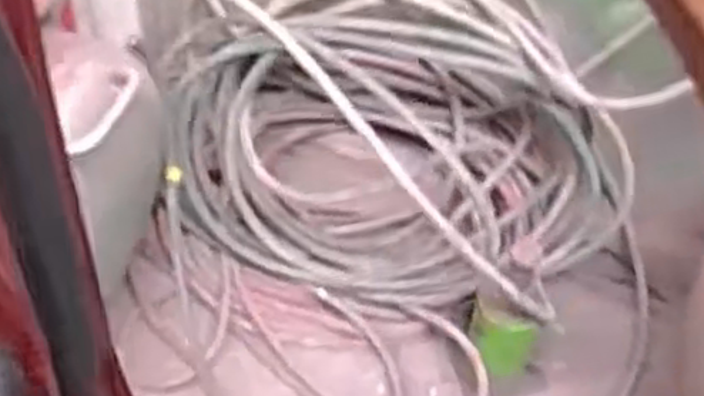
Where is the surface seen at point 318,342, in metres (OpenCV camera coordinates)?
(-0.041, 0.180, 1.245)

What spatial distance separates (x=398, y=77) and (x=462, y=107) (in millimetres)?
89

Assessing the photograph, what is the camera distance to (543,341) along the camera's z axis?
1.248 metres

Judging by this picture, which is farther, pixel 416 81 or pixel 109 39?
pixel 109 39

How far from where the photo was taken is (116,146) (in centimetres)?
117.6

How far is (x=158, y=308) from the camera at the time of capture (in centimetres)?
127.9

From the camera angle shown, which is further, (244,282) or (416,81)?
(244,282)

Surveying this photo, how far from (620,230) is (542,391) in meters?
0.232

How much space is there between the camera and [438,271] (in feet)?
4.152

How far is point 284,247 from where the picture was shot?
4.198ft

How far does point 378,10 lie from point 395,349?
0.436 m

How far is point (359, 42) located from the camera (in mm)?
1112

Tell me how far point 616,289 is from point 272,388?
1.497 feet

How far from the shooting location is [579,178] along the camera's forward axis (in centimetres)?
117.8

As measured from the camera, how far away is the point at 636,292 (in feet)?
4.124

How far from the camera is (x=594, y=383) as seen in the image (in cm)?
123.1

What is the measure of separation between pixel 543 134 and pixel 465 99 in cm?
10.8

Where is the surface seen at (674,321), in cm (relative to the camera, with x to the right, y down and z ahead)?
(40.4, 15.4, 121.8)

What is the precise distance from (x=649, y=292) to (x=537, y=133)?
10.19 inches

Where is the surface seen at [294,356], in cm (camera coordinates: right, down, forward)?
(-7.0, 19.7, 124.3)
